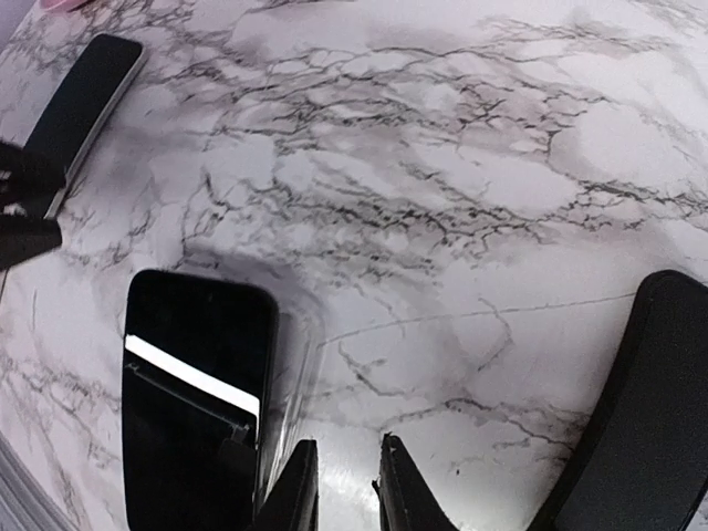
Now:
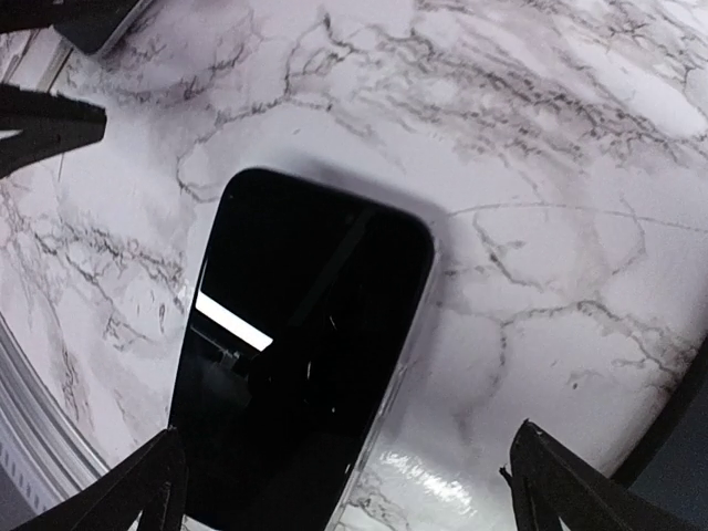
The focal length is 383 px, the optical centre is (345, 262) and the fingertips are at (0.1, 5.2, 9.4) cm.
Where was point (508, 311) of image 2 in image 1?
[380, 419]
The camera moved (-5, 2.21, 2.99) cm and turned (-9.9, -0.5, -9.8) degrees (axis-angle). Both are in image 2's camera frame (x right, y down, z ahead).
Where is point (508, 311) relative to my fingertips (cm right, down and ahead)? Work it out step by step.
In image 1: (380, 419)
Lens distortion: small
Without the rotation = (380, 419) rotated by (9.9, 0.5, 9.8) degrees = (361, 350)
Disparity in x = 361 - 508 = -147 px
Pixels from centre = 361 - 345 = 16 px
Depth = (focal length · move right - pixels from centre · move ahead) / disparity = (383 · (-5) - 16 · 2.99) / (-147) = (-1915 - 47.84) / (-147) = -1962.84 / (-147) = 13.4 cm
Right of the camera ≈ 6.1 cm
Down from the camera ≈ 1.8 cm
From the fingertips = (right, down, depth) - fingertips = (6.1, 1.8, 13.4) - (0.1, 5.2, 9.4) = (6.0, -3.4, 4.0) cm
Between the fingers? no
